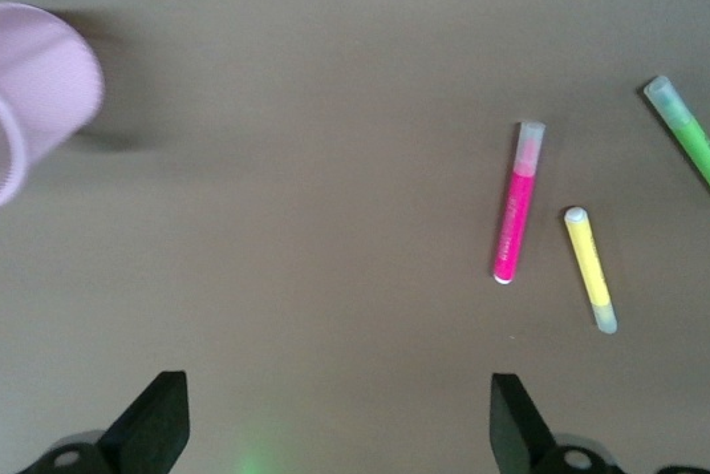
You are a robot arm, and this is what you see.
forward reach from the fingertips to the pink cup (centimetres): 8.0
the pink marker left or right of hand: right
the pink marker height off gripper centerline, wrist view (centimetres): up by 4.8
